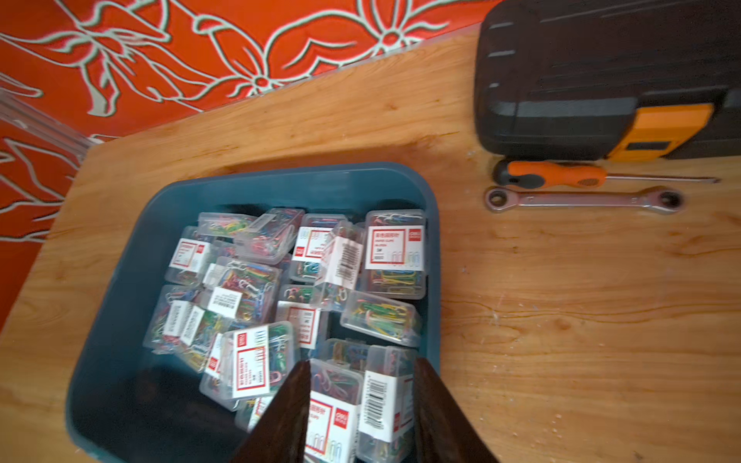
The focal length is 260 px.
(1) Which way, right or left, should the robot turn its wrist to bring the wrench located at column 582, row 198 to the middle of the picture?
Solution: Right
(2) If someone looks at a mirrored copy of this photo, which side, left or right, should they search for the black ribbed case located at column 582, row 72?
Solution: Left
